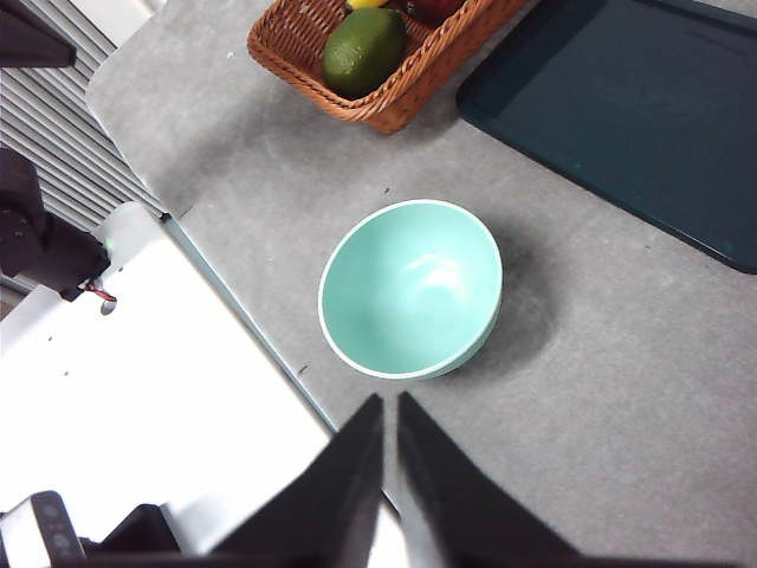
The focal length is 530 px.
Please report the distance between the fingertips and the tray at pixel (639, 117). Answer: 33.2 cm.
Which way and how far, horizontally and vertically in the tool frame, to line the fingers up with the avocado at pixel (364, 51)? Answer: 1.8 cm to the left, 8.9 cm up.
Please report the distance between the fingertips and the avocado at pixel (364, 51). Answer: 37.1 cm.
